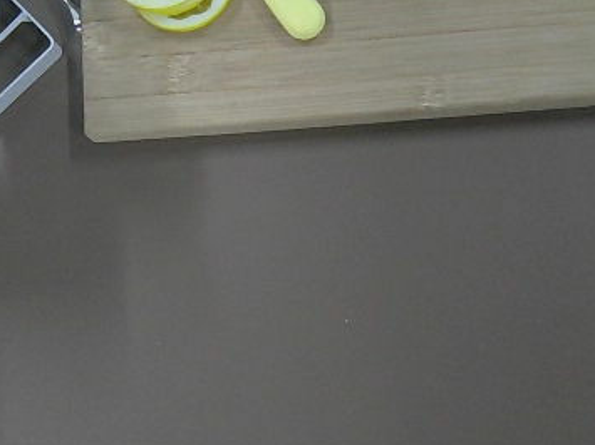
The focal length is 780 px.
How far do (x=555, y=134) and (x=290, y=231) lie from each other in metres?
0.150

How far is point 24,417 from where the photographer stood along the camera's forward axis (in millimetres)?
410

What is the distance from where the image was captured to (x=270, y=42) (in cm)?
42.5

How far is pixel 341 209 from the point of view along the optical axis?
16.58 inches

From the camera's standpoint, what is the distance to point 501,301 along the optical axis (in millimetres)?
411

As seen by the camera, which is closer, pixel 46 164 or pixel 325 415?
pixel 325 415

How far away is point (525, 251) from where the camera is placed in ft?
1.357

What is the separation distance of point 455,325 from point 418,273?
33 millimetres

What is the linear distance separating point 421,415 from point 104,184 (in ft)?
0.690

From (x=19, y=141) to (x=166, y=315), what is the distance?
0.428 feet

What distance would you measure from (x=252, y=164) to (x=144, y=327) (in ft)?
0.346

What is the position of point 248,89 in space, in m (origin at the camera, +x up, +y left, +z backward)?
(0.072, 0.026, -0.421)

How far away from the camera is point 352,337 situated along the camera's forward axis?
0.411 metres

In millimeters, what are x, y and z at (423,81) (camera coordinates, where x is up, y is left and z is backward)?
(75, -67, -419)

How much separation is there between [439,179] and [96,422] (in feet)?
0.735

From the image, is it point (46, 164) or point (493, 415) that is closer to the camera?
point (493, 415)

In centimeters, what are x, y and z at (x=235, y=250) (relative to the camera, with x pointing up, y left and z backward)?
(-1.5, 3.4, -42.0)

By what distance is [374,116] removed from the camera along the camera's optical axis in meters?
0.420

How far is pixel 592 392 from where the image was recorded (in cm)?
40.2

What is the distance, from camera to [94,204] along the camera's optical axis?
0.427 m
